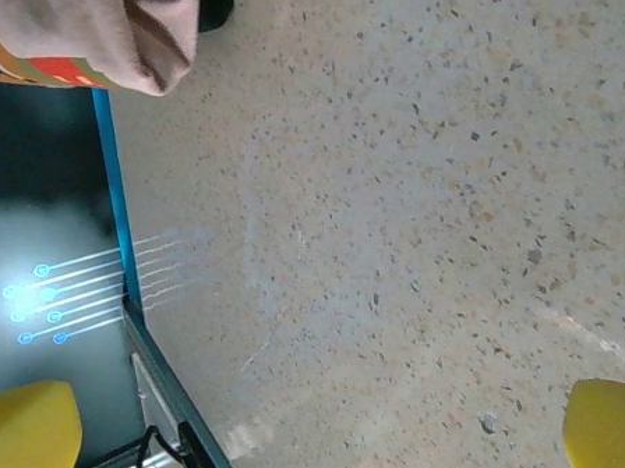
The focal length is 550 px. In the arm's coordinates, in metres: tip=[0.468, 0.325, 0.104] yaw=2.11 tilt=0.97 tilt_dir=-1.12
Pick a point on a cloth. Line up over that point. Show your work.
Cloth: at (94, 7)
Where the gripper would land: (603, 264)
Error right in the image ≈ -0.185 m
Error up in the image ≈ 0.061 m
Image right, in the arm's axes = (cos(yaw), sin(yaw)) = (cos(2.11), sin(2.11)) = (-0.513, 0.858)
Image up, in the arm's axes = (-sin(yaw), cos(yaw)) = (-0.858, -0.513)
Move = error right * image right + error up * image up = -0.185 * (-0.513, 0.858) + 0.061 * (-0.858, -0.513) = (0.043, -0.190) m
Target = tip + move = (0.468, 0.325) + (0.043, -0.190) = (0.511, 0.135) m
Distance to move = sqrt(0.043^2 + (-0.190)^2) = 0.195 m
Lined up to begin with (within 0.02 m)? 0.195 >= 0.02, so no
